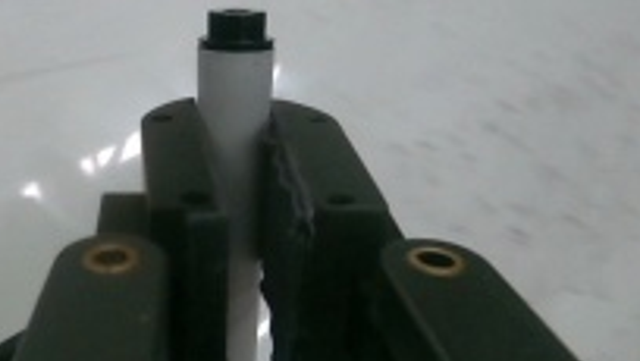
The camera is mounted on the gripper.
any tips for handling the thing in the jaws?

Grip it gently but firmly around its straight sides so it doesn't slip or tilt.

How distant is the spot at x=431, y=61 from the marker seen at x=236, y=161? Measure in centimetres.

14 cm.

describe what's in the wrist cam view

A dark two-jaw gripper is holding an upright white cylinder with a black end, like a marker, against a pale, shiny surface.

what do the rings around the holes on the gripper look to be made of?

Brass or a similar metal

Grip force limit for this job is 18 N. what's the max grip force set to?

18 N

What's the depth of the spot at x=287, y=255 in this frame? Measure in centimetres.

9 cm.

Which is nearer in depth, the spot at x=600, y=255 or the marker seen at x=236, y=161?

The marker seen at x=236, y=161.

